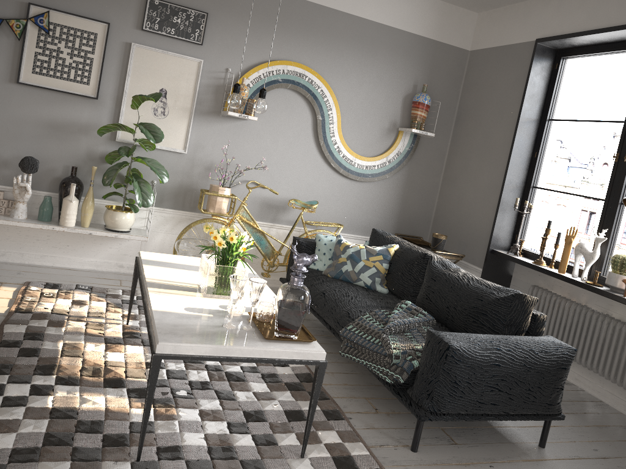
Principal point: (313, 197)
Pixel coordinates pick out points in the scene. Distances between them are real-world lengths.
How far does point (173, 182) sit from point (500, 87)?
306 centimetres

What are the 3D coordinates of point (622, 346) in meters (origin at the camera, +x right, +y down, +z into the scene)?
(2.12, 1.02, 3.70)

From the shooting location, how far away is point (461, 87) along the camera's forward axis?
5496 millimetres

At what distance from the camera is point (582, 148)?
42.1m

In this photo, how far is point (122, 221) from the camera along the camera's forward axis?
4266mm

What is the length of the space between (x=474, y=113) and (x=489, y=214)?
106 cm

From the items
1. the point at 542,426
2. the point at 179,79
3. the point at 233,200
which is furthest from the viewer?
the point at 233,200

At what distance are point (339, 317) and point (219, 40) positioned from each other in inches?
102

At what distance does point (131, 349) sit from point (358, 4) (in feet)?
11.7

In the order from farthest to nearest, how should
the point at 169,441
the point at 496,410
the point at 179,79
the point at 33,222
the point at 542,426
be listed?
the point at 179,79, the point at 33,222, the point at 542,426, the point at 496,410, the point at 169,441

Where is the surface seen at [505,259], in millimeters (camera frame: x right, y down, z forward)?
(1701, 552, 4786)

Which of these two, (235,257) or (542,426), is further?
(542,426)

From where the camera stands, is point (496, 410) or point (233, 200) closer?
point (496, 410)

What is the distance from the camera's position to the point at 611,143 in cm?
3975

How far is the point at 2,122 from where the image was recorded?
4131 mm

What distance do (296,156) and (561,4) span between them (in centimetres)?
255

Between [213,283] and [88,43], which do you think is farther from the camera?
[88,43]

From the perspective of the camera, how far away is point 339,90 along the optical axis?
504cm

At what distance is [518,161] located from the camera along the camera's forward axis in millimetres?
4670

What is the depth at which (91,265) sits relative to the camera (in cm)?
450

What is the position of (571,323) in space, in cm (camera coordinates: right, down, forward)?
(196, 96, 411)

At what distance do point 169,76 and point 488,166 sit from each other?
9.58ft

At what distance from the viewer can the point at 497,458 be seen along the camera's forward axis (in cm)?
273
